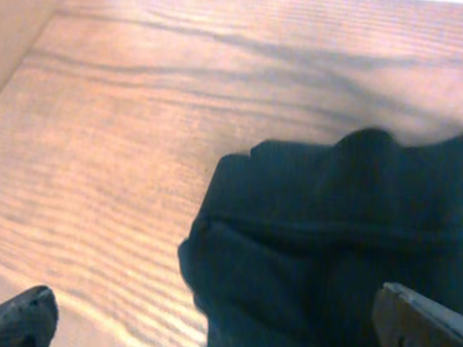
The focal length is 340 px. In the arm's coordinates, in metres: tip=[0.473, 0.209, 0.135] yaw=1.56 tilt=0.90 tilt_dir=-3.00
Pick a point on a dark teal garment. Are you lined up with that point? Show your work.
Dark teal garment: pixel (329, 220)
Going straight down, the gripper lands at: (252, 322)
Gap right in the image ≈ 0.051 m
Gap up in the image ≈ 0.062 m
Image right, in the arm's axes = (cos(yaw), sin(yaw)) = (cos(1.56), sin(1.56)) = (0.011, 1.000)
Image up, in the arm's axes = (-sin(yaw), cos(yaw)) = (-1.000, 0.011)
Move = gap right * image right + gap up * image up = 0.051 * (0.011, 1.000) + 0.062 * (-1.000, 0.011) = (-0.061, 0.052) m
Goal = tip + move = (0.473, 0.209) + (-0.061, 0.052) = (0.412, 0.261) m
Distance to move = sqrt((-0.061)^2 + 0.052^2) = 0.080 m
Lined up (within 0.02 m)? 0.080 >= 0.02, so no
